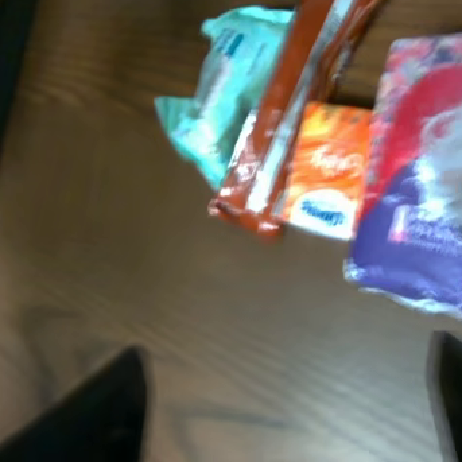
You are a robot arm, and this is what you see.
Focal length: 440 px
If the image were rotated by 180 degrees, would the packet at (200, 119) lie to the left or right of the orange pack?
right
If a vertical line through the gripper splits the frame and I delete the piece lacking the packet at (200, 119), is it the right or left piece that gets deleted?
right
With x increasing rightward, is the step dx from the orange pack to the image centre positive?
no
